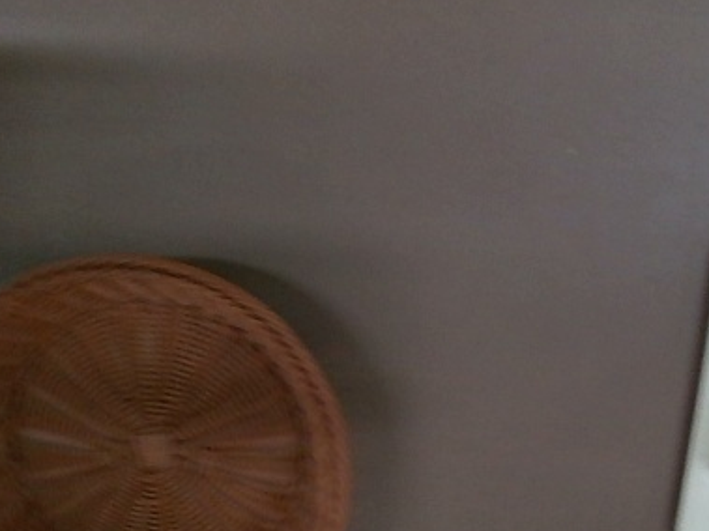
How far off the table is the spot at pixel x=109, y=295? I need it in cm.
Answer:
2.6 cm.
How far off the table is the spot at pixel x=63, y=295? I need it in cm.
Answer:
3.7 cm.
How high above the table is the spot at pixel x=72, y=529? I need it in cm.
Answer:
1.5 cm.
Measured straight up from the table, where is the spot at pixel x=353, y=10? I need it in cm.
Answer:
0.0 cm.
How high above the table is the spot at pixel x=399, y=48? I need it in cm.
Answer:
0.0 cm.
